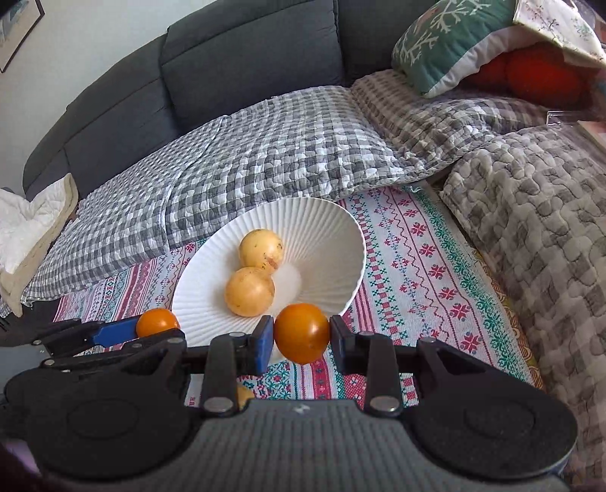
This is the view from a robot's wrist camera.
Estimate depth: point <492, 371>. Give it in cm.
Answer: Depth: 6.0 cm.
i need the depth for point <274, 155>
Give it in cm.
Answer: Roughly 39.9 cm from the viewpoint.
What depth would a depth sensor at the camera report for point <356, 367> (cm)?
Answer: The camera is 9.7 cm from point <356, 367>.
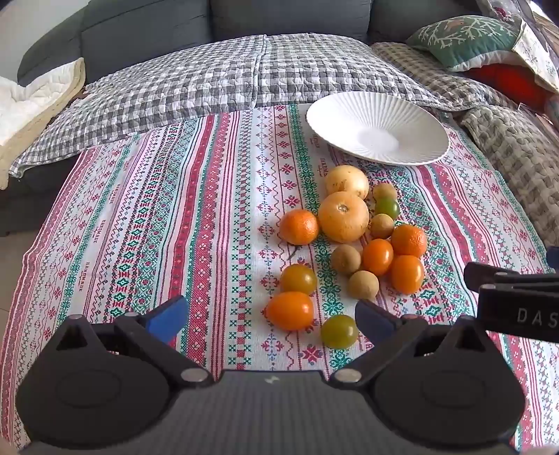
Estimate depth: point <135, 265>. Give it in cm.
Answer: Depth: 26.1 cm.
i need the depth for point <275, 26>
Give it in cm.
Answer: Roughly 66.1 cm from the viewpoint.
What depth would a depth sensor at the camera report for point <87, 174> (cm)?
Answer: The camera is 39.6 cm from point <87, 174>.
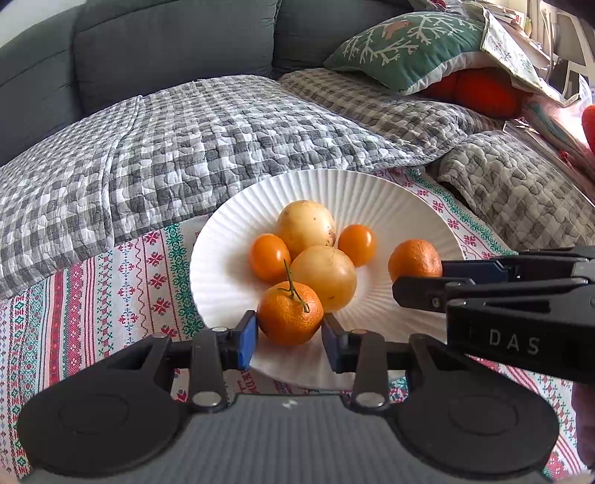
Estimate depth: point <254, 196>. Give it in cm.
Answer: Depth: 25.4 cm.
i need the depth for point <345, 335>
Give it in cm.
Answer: Roughly 10.9 cm from the viewpoint.
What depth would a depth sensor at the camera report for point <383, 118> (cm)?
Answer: The camera is 38.0 cm from point <383, 118>.
